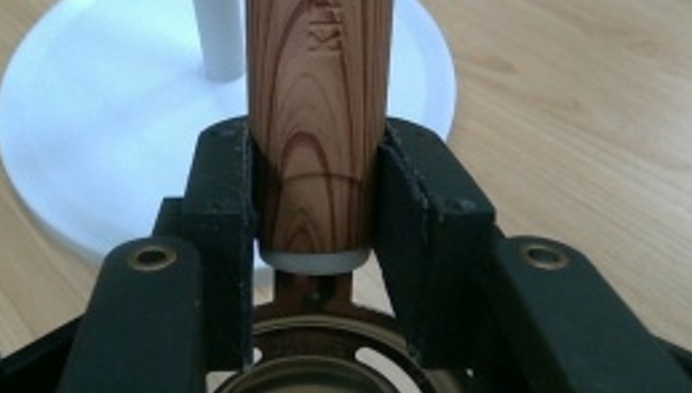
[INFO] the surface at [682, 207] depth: 247mm
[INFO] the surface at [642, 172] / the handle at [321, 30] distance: 209mm
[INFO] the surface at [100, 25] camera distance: 275mm
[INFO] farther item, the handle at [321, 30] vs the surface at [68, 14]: the surface at [68, 14]
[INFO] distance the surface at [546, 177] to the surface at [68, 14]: 240mm
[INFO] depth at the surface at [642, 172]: 255mm
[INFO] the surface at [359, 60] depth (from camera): 91mm
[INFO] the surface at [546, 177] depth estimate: 250mm
